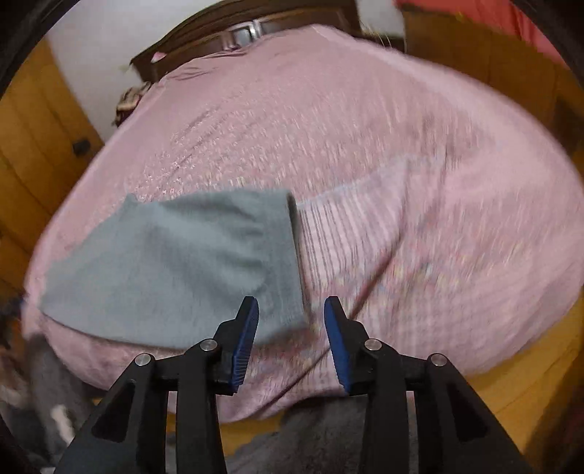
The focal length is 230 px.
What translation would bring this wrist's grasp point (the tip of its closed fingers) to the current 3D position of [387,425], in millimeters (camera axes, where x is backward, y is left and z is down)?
(89, -24, 9)

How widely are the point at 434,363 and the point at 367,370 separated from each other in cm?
2.6

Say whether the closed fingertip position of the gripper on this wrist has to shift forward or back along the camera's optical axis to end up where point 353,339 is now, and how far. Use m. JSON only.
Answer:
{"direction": "back", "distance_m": 0.050}

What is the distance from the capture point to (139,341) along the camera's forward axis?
0.737ft

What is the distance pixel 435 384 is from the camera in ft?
0.168

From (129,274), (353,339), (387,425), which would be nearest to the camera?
(387,425)

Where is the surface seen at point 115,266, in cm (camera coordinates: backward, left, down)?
(-29.2, 29.4, 3.3)

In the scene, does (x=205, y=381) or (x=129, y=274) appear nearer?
(x=205, y=381)

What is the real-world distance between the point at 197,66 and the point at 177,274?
6.336 ft

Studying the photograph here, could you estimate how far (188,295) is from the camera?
24.2 cm

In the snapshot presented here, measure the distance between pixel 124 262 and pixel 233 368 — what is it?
33.7 centimetres

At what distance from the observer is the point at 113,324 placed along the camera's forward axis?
243mm

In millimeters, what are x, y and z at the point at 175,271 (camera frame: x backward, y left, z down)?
(-259, 148, 32)

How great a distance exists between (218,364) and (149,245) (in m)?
0.289

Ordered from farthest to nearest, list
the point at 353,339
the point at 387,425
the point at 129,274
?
the point at 129,274, the point at 353,339, the point at 387,425

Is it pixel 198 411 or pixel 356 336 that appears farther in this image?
pixel 356 336

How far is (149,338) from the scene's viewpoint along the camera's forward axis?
0.224m

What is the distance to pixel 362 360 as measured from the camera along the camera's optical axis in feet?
0.230

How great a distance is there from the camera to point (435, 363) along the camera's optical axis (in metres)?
0.060

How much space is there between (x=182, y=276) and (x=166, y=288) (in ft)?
0.102

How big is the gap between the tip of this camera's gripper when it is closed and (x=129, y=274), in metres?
0.289

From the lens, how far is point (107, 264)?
11.77 inches

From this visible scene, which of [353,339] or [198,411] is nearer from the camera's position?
[198,411]

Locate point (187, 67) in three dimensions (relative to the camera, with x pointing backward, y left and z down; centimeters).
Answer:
(-130.0, 88.1, -152.7)

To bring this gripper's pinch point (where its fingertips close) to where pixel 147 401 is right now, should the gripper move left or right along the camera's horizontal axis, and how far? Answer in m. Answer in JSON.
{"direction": "left", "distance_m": 0.044}

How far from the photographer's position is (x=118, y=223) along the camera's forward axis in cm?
33.7
